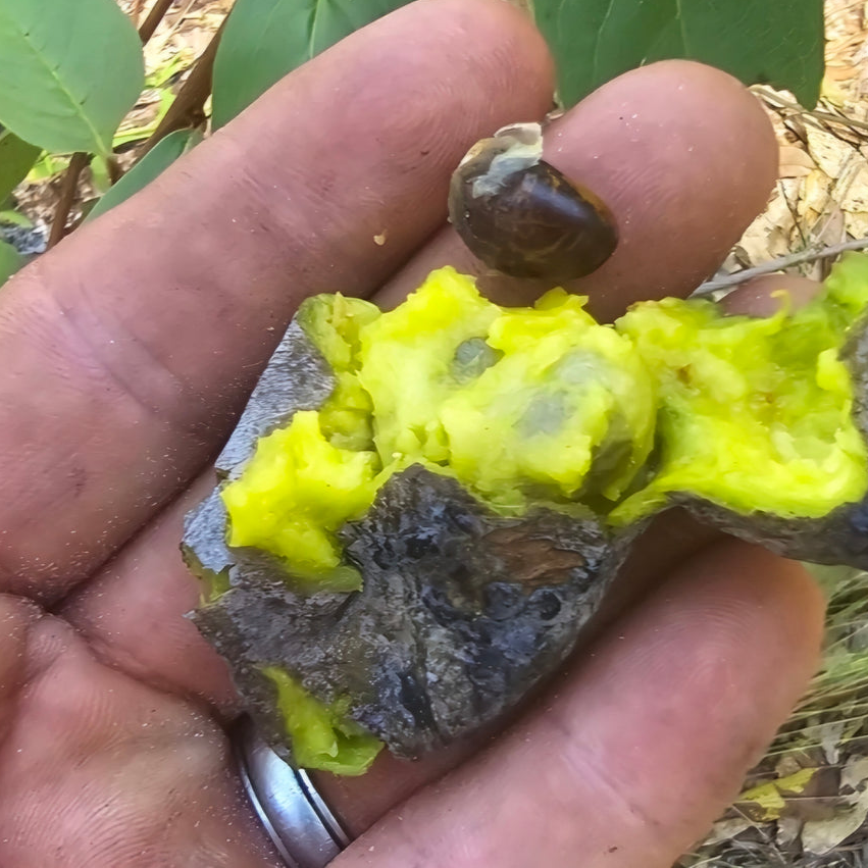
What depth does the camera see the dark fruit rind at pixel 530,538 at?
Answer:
16.5 cm
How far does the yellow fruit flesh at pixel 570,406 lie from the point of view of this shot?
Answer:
16.5 cm
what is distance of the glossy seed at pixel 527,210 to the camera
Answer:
17.3 cm
